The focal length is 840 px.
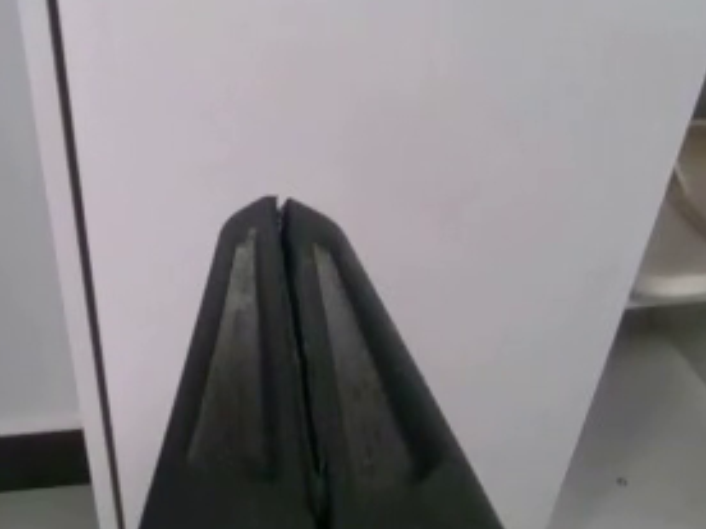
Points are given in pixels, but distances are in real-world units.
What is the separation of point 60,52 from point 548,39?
169 millimetres

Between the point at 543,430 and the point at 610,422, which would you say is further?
the point at 610,422

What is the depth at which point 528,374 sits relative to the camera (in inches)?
16.07

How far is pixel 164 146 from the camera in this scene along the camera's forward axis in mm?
293

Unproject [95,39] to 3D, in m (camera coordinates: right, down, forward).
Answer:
(-0.084, -0.074, 0.263)

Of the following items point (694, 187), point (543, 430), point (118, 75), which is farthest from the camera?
point (694, 187)

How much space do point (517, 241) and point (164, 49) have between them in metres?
0.17

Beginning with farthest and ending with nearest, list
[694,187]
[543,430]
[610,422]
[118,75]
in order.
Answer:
[610,422] → [694,187] → [543,430] → [118,75]

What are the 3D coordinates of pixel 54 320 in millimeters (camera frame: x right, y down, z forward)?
(-238, 45, 636)

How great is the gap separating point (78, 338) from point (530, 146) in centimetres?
19.8

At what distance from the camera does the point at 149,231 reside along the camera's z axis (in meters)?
0.31

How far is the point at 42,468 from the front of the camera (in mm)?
714

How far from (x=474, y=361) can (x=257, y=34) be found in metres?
0.19

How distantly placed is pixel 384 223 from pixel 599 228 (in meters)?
0.09

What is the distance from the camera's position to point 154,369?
1.169 feet

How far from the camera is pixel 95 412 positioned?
36.8 cm

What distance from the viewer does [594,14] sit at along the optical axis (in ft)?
1.00

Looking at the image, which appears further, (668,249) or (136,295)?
(668,249)

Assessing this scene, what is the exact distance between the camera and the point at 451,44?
298 millimetres

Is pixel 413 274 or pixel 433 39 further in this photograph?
pixel 413 274

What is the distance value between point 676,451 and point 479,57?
0.46 metres

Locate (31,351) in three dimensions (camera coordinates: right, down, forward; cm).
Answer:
(-26.3, 7.2, 64.8)

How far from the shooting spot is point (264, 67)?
284 millimetres
